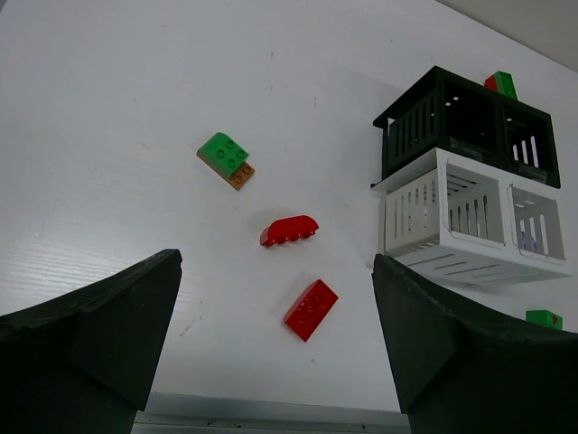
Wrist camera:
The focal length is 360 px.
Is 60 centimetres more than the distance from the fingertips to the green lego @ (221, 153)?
yes
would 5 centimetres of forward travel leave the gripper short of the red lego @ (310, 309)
yes
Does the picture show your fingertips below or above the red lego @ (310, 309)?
above
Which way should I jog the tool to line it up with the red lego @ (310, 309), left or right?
right
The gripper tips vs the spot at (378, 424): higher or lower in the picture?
higher
